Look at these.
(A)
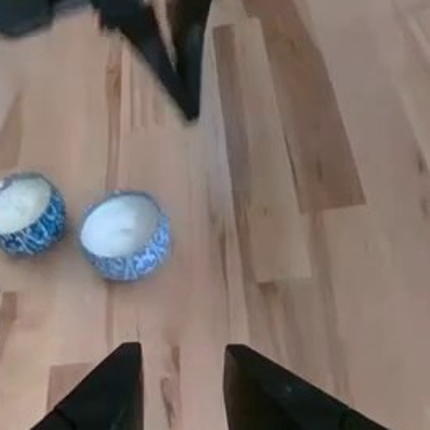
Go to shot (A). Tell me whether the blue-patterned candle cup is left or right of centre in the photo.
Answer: left
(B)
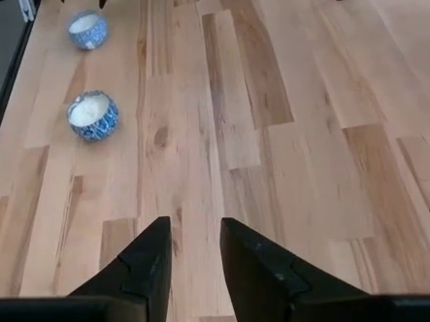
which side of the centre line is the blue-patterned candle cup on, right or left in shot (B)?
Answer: left
